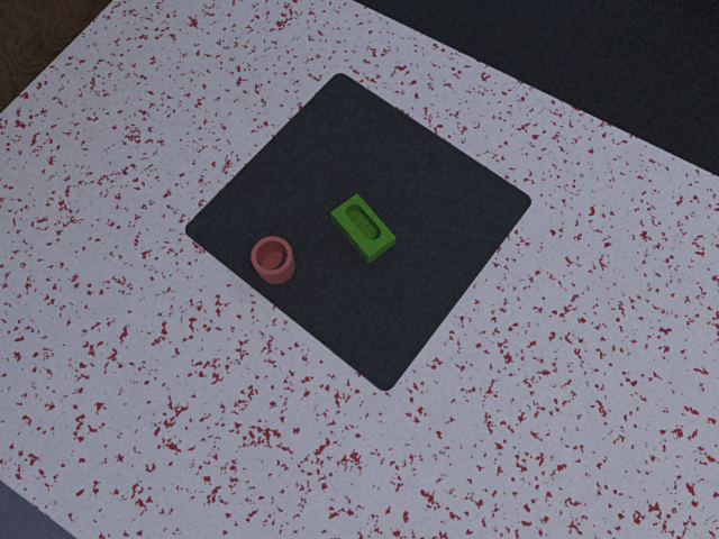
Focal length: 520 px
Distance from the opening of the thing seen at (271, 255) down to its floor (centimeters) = 2.8
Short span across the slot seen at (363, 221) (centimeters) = 1.7
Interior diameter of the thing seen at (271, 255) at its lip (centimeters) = 3.0
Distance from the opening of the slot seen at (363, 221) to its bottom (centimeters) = 1.4
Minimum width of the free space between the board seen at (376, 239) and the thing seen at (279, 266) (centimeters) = 5.5
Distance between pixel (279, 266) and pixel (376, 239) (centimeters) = 10.0
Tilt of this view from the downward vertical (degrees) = 19
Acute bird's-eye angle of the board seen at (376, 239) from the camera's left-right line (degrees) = 52
